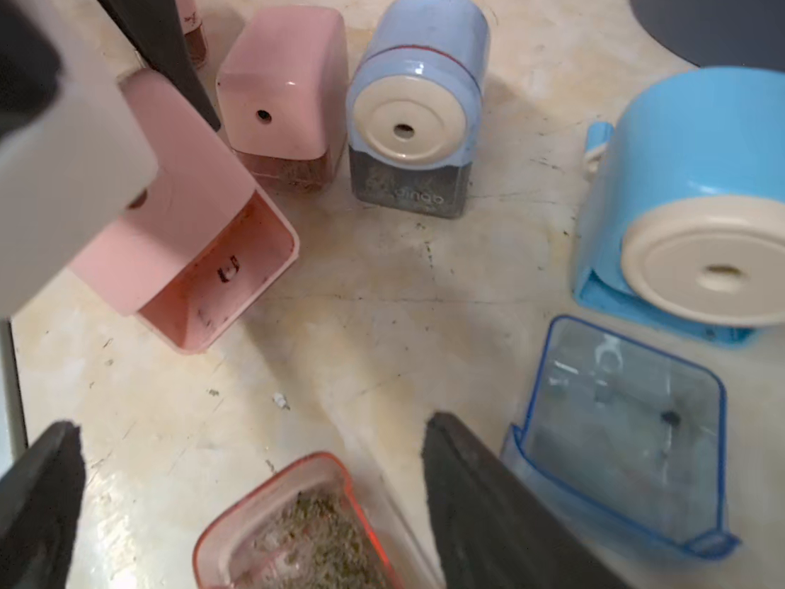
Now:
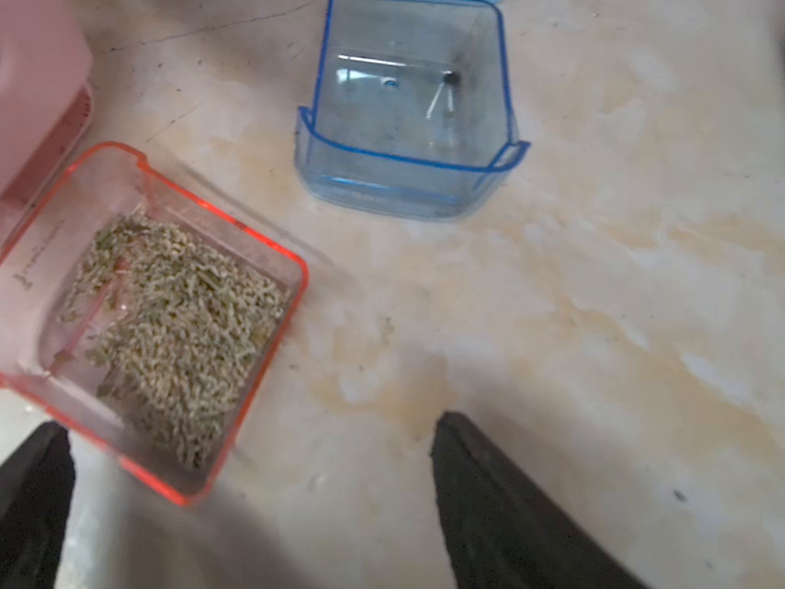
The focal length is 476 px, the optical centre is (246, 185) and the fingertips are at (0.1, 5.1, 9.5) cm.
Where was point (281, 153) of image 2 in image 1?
[489, 434]
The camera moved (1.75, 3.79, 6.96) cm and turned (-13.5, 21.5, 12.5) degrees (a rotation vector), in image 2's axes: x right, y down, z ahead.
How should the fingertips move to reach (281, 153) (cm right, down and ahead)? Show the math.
Same point in image 1: (489, 434)
Lens distortion: small, but non-square pixels can throw off triangulation
Depth ~ 15.4 cm
Right of the camera = (x - centre x) * depth / focal length = (281 - 246) * 15.4 / 476 = 1.1 cm
Down from the camera = (y - centre y) * depth / focal length = (153 - 185) * 15.4 / 476 = -1.0 cm
Offset = (right, down, depth) - fingertips = (1.1, -1.0, 15.4) - (0.1, 5.1, 9.5) = (1.0, -6.1, 5.9) cm
Between the fingers? no
